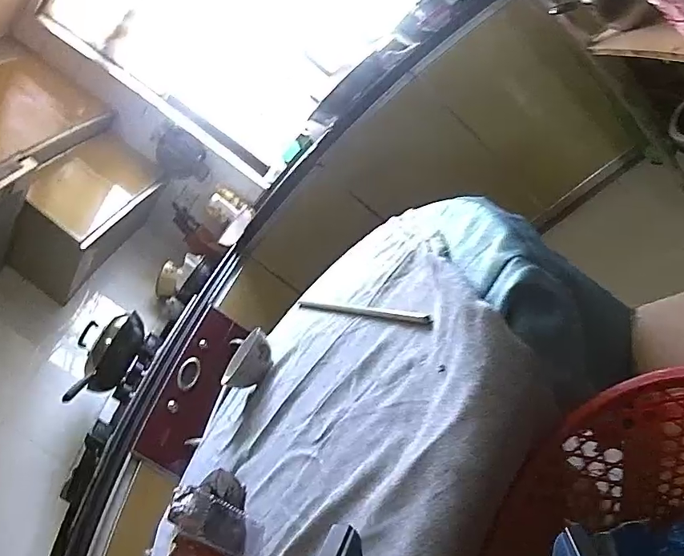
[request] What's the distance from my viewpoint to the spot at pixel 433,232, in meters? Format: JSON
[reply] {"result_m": 0.612}
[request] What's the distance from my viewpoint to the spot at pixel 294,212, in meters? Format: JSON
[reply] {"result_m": 1.727}
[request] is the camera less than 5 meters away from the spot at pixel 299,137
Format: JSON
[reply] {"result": true}
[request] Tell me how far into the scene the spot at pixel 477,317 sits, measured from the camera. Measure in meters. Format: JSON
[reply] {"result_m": 0.343}
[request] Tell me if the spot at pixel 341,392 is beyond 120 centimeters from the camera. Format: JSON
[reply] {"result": false}
